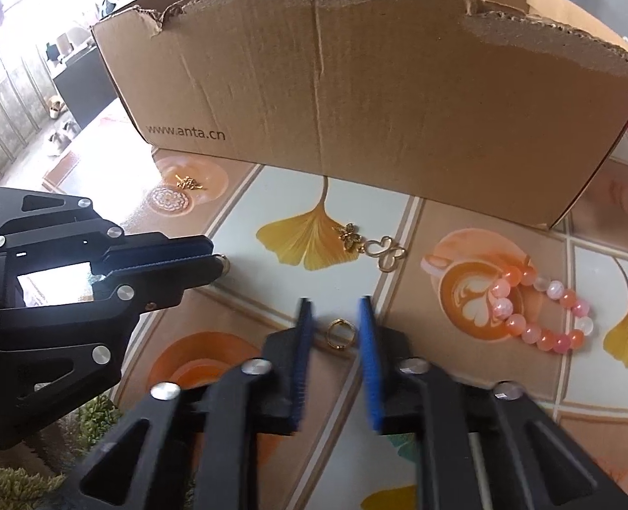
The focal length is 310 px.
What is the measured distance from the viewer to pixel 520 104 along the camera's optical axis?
8.6 cm

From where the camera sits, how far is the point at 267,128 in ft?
0.495

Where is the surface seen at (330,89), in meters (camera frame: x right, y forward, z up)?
(0.006, 0.117, 0.070)

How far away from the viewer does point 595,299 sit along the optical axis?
11.0 centimetres

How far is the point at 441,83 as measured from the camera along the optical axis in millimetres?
95

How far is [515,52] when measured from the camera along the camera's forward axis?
0.070m

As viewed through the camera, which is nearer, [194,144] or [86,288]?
[86,288]

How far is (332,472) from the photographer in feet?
0.314

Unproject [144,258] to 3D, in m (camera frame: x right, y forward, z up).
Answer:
(-0.075, 0.120, -0.003)

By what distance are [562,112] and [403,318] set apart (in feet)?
0.361

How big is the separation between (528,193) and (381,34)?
4.03 inches

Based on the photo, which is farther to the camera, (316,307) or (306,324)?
(316,307)

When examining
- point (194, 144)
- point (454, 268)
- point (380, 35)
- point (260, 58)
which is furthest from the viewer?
point (194, 144)

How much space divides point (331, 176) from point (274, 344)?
105 millimetres

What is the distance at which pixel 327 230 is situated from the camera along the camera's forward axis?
0.496 ft

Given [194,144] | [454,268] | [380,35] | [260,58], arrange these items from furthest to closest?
1. [194,144]
2. [454,268]
3. [260,58]
4. [380,35]

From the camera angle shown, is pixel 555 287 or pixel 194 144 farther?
pixel 194 144

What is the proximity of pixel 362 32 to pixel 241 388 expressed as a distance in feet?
0.396

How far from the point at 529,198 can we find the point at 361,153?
0.090 m

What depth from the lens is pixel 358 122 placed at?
0.419 ft

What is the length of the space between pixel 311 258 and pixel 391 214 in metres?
0.048

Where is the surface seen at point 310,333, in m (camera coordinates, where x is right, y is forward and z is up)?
(-0.002, 0.111, -0.029)

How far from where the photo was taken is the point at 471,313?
122 millimetres
